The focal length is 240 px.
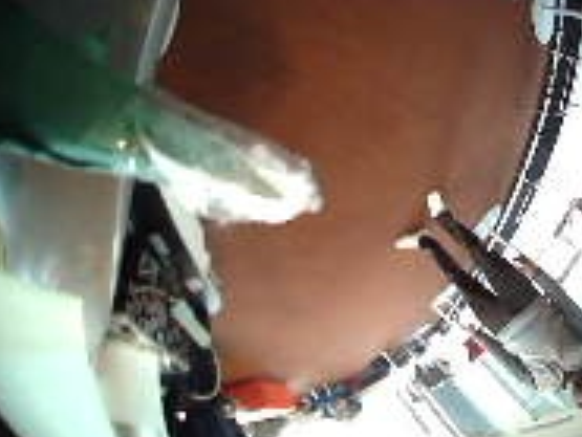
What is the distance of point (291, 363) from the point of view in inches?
101.86

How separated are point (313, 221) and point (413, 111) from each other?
2.624 ft

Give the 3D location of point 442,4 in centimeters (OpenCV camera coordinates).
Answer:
(69.7, -98.3, 65.2)

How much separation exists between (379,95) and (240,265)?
3.755ft

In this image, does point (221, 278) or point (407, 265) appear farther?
point (407, 265)

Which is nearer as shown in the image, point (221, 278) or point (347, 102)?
point (347, 102)

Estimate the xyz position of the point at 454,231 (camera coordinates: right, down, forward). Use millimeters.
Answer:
(1089, 145, 1393)

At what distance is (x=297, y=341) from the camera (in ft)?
7.299

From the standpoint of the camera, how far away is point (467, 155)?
4.458 feet

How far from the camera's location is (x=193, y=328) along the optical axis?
56.5 centimetres

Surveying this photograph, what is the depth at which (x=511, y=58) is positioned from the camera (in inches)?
36.00

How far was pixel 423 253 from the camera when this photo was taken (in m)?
1.967

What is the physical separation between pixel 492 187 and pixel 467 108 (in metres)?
1.177

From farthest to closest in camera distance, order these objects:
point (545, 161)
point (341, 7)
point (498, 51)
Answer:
1. point (545, 161)
2. point (498, 51)
3. point (341, 7)

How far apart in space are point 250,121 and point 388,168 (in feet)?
2.579

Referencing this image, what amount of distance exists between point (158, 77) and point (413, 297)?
303.3cm

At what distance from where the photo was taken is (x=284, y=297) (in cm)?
167.9

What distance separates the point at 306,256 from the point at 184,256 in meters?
0.838

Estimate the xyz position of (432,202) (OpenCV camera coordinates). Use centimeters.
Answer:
(97.9, -6.7, 147.4)

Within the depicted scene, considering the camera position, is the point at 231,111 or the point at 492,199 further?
the point at 492,199

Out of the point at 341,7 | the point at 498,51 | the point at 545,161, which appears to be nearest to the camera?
the point at 341,7

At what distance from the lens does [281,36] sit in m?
0.679

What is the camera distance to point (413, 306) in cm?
280.8
